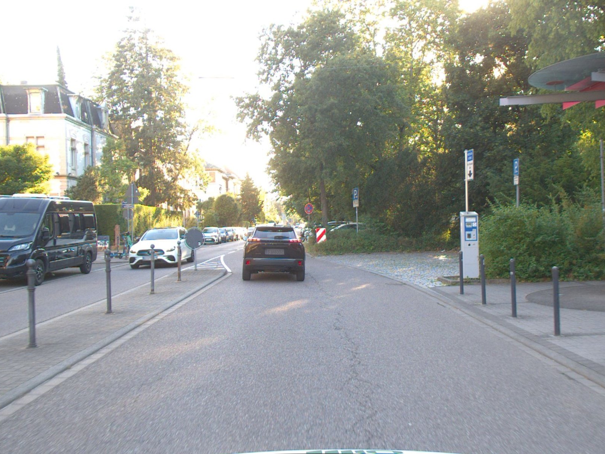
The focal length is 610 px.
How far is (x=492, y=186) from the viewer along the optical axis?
2559cm

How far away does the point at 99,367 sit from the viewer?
259 inches

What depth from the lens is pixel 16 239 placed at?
1704 cm

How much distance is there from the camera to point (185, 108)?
6761 cm

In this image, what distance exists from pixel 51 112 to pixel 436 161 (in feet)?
116

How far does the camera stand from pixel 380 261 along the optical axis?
25.9m

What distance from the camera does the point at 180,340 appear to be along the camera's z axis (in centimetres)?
814

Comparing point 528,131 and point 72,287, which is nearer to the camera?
point 72,287

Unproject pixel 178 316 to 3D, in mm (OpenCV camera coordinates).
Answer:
(-2052, 1414, 10176)

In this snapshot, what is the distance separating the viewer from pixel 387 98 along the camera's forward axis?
3351cm

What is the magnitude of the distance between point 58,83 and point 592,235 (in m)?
61.4

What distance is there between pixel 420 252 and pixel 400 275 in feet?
40.7

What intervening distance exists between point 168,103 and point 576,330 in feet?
190

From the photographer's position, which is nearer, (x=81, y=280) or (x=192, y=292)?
(x=192, y=292)

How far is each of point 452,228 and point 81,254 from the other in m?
21.1

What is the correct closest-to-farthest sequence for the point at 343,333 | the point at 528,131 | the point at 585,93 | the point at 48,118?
the point at 343,333
the point at 585,93
the point at 528,131
the point at 48,118

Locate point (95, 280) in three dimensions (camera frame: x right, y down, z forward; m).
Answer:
(-6.28, 1.54, 18.73)

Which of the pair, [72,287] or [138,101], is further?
[138,101]

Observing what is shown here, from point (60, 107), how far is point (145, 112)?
32.6 ft

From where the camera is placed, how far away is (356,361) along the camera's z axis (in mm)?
6964

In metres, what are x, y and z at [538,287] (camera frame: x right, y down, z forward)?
(5.47, 1.34, 13.98)

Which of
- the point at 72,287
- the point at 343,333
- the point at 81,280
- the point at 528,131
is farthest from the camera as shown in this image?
the point at 528,131

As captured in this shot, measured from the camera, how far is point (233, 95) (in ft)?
112
